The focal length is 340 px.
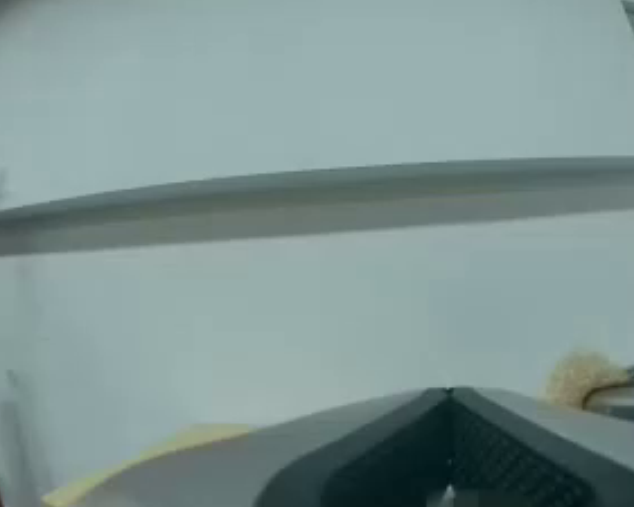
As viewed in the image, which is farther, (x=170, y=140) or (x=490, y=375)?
(x=170, y=140)

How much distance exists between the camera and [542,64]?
790 mm

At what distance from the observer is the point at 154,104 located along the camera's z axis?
108.4 cm

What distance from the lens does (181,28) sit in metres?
1.108

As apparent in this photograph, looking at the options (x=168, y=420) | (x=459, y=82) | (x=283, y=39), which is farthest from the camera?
(x=168, y=420)

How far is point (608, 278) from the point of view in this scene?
2.678 feet

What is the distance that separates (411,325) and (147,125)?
103.9 centimetres

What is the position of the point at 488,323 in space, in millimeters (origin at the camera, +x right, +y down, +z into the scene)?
(489, 220, 910)

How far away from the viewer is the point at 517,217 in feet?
2.985

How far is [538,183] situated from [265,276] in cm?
91.1

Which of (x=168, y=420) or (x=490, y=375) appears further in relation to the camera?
(x=168, y=420)

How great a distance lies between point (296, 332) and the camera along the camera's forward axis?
1.056 metres

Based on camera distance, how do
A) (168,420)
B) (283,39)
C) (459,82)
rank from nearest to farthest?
(459,82), (283,39), (168,420)

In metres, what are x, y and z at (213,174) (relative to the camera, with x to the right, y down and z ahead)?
(-0.304, -0.220, 1.001)

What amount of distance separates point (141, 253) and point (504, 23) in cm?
144.6

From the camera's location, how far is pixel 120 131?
1.105 m

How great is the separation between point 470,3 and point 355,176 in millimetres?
712

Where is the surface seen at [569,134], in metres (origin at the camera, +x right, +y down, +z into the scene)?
(0.711, -0.345, 0.756)

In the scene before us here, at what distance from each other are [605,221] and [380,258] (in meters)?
0.757

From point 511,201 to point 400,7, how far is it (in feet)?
2.424

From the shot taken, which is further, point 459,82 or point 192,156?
point 192,156

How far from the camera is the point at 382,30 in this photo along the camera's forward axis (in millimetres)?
923

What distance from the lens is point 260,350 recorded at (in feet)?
3.538
